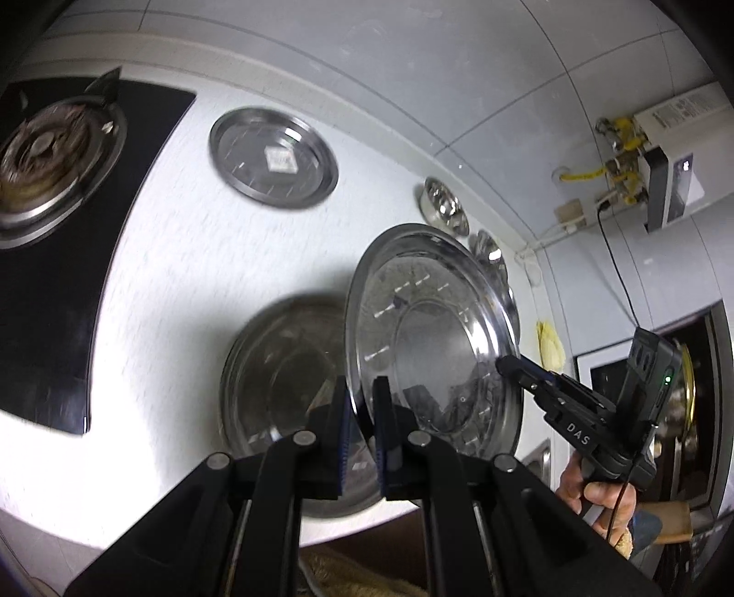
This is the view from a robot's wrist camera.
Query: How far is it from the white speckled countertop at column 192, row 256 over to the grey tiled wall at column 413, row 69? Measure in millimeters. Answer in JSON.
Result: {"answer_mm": 399}
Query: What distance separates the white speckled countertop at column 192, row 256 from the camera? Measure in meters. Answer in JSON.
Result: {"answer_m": 0.210}
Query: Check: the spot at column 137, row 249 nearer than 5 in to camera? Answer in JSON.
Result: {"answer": false}
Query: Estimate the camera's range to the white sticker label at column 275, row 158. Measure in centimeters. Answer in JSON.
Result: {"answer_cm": 30.0}
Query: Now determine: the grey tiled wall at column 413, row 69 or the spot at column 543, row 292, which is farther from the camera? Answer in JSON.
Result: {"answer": "spot at column 543, row 292"}
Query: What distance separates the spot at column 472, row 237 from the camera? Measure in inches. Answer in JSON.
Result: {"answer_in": 23.4}
